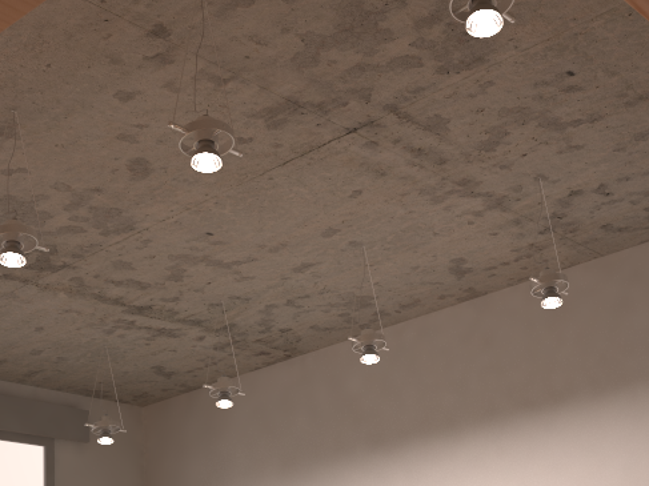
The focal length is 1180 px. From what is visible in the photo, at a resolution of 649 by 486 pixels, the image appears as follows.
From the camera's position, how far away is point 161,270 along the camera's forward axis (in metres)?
4.84

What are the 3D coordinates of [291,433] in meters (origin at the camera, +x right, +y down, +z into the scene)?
(-0.17, 0.95, 5.90)

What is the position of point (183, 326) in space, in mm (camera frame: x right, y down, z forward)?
(-649, 388, 5495)

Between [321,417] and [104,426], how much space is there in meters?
1.05

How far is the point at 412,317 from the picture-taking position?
5.52 meters

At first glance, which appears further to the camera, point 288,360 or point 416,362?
point 288,360

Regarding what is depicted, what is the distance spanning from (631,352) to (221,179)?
180 centimetres

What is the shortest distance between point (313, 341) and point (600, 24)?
2813 mm

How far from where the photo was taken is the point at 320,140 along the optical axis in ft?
12.7

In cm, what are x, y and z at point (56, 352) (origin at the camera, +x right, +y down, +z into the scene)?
(-128, 53, 576)

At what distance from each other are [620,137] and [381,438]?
2117 millimetres

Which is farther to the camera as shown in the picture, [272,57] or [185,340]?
[185,340]

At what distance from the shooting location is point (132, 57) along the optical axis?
3391 millimetres

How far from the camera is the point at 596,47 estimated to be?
341 cm

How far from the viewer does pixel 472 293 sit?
17.2ft

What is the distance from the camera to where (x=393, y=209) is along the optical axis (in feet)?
14.4

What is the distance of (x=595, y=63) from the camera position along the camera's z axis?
3.49 meters

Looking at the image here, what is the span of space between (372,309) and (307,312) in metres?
0.30

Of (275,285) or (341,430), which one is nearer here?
(275,285)

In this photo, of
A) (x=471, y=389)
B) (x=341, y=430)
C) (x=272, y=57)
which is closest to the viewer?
(x=272, y=57)

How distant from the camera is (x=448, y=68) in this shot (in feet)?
11.5

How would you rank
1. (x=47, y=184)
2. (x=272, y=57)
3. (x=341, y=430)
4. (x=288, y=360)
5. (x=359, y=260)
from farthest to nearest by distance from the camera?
(x=288, y=360) → (x=341, y=430) → (x=359, y=260) → (x=47, y=184) → (x=272, y=57)

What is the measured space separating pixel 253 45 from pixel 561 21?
83 centimetres
